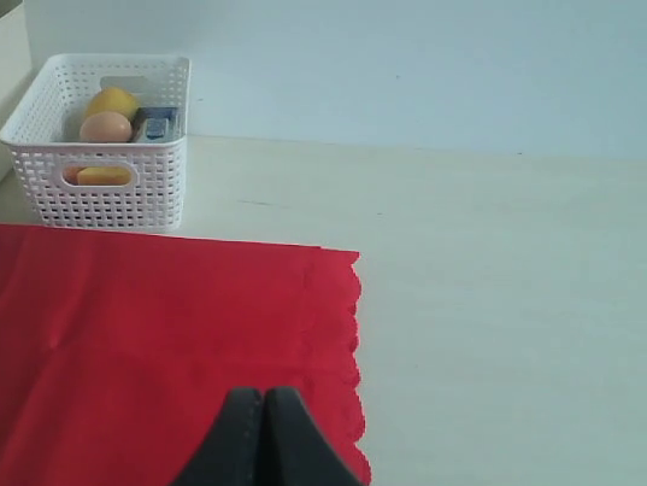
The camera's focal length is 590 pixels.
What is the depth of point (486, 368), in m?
0.408
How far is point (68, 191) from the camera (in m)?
0.495
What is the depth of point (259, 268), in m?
0.468
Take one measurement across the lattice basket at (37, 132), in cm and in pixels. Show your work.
Actual size ≈ 14.7 cm
Edges: (0, 137), (184, 145)
Size in the image = sqrt((184 - 0)^2 + (145 - 137)^2) = 184 px
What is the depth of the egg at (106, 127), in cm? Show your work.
Actual size ≈ 4.9 cm
Edges: (81, 127), (130, 127)
Size in the image = 130 - 81 = 49 px
Distance from the camera = focal length * actual size / size in the image = 590 * 4.9 / 49 = 59.0 cm
